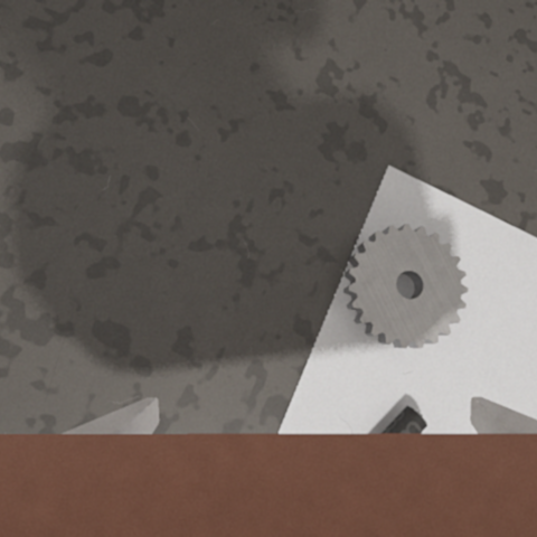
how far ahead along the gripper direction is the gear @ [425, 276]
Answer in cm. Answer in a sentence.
The forward distance from the fingertips along the tool axis to the gear @ [425, 276] is 5.4 centimeters.
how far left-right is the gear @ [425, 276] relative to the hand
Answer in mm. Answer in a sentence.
For the fingers to line up with the gear @ [425, 276], the hand should shift 45 millimeters to the right.
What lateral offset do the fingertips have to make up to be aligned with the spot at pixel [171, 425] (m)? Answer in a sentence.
The sideways correction needed to align the end effector with the spot at pixel [171, 425] is 0.052 meters to the left.
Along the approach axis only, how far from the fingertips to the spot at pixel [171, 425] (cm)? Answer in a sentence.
In the gripper's forward direction, the gap from the tips to the spot at pixel [171, 425] measures 3.1 centimeters.
